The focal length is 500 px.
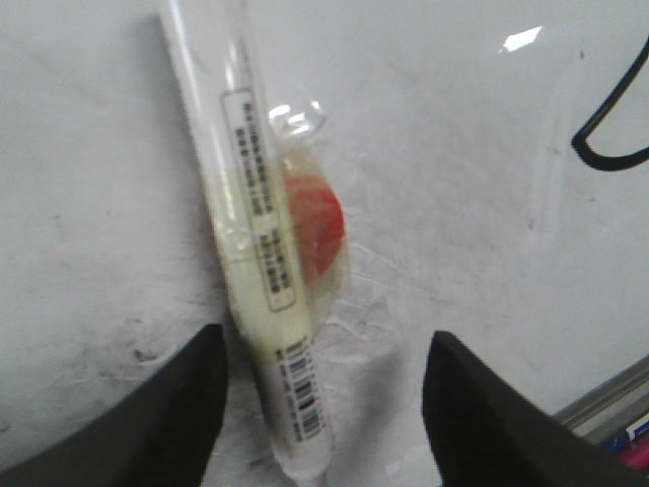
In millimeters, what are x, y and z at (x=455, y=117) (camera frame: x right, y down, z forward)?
(37, -30, 140)

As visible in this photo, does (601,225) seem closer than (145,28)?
No

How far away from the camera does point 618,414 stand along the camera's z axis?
18.8cm

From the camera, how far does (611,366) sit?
0.615ft

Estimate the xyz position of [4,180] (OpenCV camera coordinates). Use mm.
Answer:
(-65, -9, 102)

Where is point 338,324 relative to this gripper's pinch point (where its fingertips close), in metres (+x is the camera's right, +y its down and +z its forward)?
(0.004, -0.005, 0.023)

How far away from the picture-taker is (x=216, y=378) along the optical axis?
10.2 centimetres

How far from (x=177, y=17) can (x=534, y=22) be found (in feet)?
0.339

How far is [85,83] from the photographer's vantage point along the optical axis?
4.09 inches

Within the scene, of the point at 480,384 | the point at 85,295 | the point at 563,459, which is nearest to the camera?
the point at 563,459

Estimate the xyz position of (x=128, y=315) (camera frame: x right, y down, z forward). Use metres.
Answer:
(-0.046, 0.021, 0.117)

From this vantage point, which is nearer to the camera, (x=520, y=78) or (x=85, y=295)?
(x=85, y=295)

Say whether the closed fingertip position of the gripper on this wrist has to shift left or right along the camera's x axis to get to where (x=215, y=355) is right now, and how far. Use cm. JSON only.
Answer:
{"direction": "left", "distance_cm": 2.1}

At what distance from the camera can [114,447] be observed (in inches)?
2.63

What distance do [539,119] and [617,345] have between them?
3.70 inches

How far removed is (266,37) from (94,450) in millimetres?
90

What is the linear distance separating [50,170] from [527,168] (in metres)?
0.129

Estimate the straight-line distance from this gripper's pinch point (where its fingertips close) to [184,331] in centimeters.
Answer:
3.5

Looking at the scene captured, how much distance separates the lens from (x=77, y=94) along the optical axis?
0.104 metres

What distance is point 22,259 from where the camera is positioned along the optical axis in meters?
0.106

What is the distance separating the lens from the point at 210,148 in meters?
0.096

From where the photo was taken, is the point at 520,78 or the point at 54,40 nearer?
the point at 54,40

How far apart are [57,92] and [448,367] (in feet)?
0.312

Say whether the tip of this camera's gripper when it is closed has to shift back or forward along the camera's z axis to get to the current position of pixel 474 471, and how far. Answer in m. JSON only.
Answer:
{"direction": "back", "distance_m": 0.032}

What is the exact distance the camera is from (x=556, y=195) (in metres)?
0.160

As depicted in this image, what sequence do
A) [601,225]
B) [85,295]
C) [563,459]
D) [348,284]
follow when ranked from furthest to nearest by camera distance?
1. [601,225]
2. [348,284]
3. [85,295]
4. [563,459]
